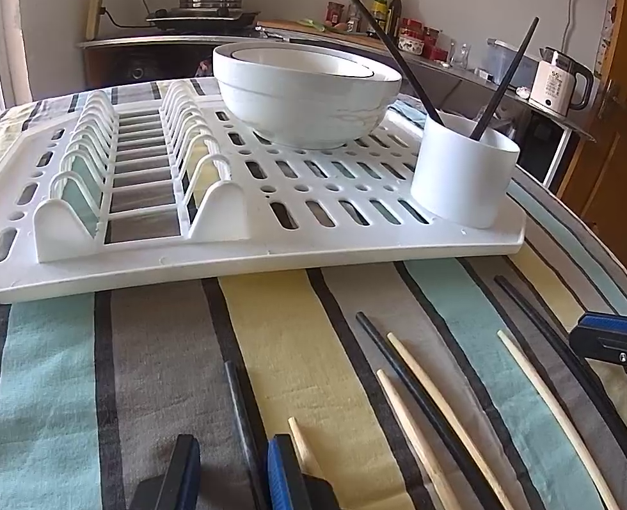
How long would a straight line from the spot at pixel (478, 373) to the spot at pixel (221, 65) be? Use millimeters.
265mm.
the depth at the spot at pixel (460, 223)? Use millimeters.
257mm.
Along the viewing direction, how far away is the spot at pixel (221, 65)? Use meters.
0.27m.
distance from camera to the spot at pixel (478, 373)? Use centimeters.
17cm.
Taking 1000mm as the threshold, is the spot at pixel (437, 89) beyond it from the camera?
Yes.
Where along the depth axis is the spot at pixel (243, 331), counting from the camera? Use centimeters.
16cm.
